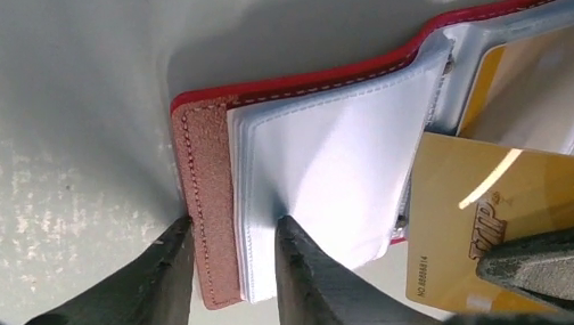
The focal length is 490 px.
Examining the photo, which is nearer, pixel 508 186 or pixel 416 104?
pixel 416 104

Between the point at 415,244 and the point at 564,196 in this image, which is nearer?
the point at 564,196

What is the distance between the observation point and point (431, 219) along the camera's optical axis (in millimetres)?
178

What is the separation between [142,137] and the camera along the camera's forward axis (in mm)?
118

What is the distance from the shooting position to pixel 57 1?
0.288 feet

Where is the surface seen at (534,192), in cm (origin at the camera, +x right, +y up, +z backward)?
(7.6, -0.9, -15.9)

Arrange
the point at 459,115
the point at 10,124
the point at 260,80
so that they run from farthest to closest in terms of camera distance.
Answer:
the point at 459,115, the point at 260,80, the point at 10,124

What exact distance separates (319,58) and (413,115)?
35 millimetres

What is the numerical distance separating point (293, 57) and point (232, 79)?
16 mm

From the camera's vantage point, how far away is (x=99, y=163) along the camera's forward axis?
11.8 cm

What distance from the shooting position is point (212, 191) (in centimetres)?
13.5

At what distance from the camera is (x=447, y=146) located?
15.9cm

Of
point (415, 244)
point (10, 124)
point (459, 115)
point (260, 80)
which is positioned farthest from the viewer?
point (415, 244)

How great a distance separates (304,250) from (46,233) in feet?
0.228

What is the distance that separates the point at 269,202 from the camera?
5.58 inches

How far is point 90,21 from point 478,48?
0.102 meters

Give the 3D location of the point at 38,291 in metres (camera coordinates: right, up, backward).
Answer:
(-0.075, -0.039, -0.139)

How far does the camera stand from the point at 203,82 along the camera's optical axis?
0.378ft

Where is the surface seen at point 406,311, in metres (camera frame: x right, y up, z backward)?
(0.019, -0.024, -0.080)

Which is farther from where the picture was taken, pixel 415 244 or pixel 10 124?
pixel 415 244

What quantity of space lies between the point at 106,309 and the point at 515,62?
0.130 meters

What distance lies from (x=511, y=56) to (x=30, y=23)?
0.126 m

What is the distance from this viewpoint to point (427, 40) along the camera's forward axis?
13.5 centimetres
